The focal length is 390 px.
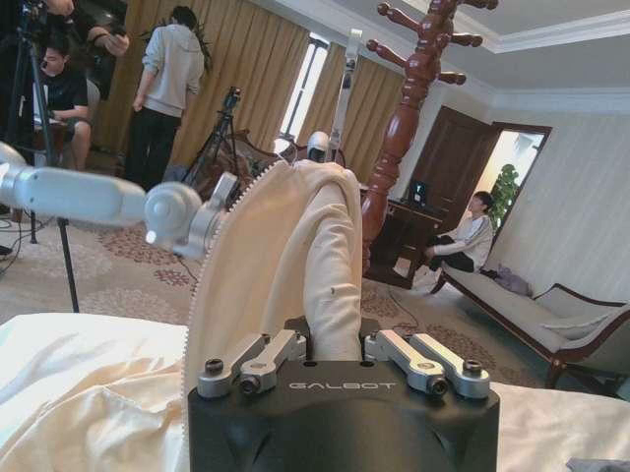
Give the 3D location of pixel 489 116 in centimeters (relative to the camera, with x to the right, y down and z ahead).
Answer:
(234.7, -161.1, 502.2)

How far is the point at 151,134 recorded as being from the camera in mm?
3349

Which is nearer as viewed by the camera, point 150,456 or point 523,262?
point 150,456

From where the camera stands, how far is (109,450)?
0.535 m

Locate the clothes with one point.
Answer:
(315, 256)

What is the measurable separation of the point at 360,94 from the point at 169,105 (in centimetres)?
275.3

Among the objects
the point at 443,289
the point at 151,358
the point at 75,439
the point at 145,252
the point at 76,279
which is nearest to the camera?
the point at 75,439

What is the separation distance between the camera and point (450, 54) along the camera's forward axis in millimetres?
4283

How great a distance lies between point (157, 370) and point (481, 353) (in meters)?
2.920

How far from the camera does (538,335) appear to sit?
2.908 metres

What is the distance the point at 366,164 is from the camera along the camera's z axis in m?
5.459

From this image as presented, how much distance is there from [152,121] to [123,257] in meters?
1.499

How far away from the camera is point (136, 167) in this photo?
3.447 m

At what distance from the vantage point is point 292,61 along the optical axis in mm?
4793

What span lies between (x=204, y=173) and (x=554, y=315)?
3.460m

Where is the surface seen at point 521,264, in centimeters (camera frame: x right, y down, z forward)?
(223.1, 26.5, 406.2)

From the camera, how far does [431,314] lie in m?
3.497

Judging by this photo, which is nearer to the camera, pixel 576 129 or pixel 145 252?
pixel 145 252
